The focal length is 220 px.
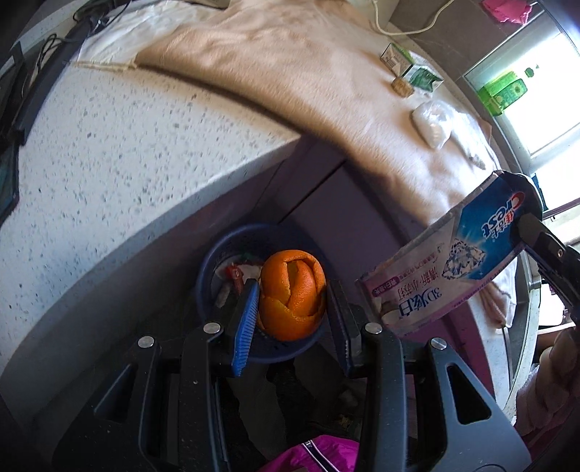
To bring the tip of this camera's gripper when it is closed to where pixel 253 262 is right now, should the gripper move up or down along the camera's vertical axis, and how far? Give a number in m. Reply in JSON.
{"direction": "down", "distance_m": 0.047}

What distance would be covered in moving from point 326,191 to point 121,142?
263 mm

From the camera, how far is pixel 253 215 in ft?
1.481

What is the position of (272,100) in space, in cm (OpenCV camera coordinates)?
(-1.3, -9.1, 13.9)

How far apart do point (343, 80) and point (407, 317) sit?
21.6 cm

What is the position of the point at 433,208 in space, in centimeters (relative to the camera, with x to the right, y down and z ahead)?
(13.2, -2.1, 17.7)

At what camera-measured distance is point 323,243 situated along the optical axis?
1.311 feet

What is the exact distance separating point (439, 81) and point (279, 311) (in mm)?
438

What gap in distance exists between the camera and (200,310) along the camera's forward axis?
1.044ft

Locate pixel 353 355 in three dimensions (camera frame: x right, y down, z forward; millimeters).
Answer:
(22, 44, 67)

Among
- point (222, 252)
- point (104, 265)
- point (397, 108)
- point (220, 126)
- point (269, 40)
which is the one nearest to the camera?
point (104, 265)

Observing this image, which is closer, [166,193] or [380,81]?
[166,193]

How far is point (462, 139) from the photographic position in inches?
8.53

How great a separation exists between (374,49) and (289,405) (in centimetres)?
114.8

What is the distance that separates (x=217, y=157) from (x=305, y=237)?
0.984ft

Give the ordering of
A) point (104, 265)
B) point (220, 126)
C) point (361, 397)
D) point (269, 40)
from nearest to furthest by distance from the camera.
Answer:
point (104, 265) < point (220, 126) < point (269, 40) < point (361, 397)

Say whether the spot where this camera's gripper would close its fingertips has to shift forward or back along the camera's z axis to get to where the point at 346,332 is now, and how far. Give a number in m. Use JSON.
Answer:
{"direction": "back", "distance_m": 0.053}

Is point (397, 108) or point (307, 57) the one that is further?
point (397, 108)

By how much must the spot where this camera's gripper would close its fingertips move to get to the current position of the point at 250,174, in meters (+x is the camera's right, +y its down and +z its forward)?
(-0.029, -0.076, 0.028)

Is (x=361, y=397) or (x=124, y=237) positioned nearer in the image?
(x=124, y=237)

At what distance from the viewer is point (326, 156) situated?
10.85 inches

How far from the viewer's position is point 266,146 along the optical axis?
0.144m

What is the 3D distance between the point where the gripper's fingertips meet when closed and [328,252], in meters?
0.282

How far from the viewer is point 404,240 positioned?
0.256 metres

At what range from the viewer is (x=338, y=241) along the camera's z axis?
1.196 feet

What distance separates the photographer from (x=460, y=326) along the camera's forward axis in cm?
21.8

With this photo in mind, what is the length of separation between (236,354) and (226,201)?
7.88 inches
